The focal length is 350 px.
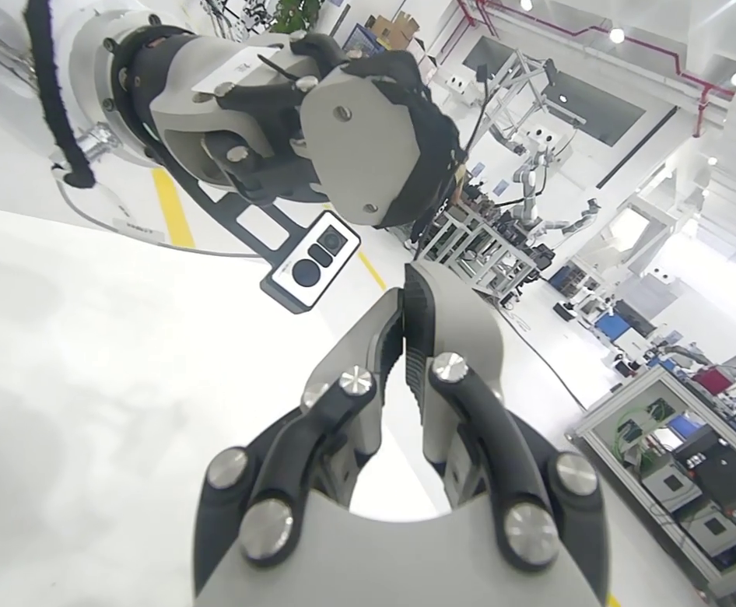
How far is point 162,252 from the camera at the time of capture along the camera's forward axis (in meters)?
0.52

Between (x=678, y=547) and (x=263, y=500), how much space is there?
3.71m

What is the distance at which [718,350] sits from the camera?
4710mm

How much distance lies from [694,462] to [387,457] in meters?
3.23

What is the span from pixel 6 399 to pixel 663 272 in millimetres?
7531

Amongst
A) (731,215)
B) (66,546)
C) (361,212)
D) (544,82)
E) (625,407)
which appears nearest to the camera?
(361,212)

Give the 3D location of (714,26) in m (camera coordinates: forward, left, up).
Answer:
(3.479, -4.055, 3.247)

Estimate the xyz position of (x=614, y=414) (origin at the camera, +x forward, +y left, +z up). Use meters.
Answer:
(2.652, -1.994, -0.888)

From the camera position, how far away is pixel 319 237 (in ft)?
0.77

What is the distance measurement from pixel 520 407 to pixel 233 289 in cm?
268.8

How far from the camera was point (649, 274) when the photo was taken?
5559 mm

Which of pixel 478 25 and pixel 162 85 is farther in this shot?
pixel 478 25

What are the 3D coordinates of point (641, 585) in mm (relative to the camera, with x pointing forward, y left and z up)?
(1835, -1497, -1529)

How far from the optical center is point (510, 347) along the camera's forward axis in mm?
3707

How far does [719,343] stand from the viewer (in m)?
4.72

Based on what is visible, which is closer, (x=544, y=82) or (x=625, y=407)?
(x=625, y=407)

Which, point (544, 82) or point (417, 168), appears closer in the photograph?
point (417, 168)

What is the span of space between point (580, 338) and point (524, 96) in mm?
4079

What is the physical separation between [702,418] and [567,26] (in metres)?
6.32

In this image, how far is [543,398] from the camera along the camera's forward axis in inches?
123.72

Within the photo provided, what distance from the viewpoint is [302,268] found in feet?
0.75

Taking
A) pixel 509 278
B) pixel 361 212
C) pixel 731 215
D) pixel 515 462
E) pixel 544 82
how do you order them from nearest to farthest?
pixel 515 462 → pixel 361 212 → pixel 544 82 → pixel 509 278 → pixel 731 215

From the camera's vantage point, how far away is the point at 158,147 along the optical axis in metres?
0.19
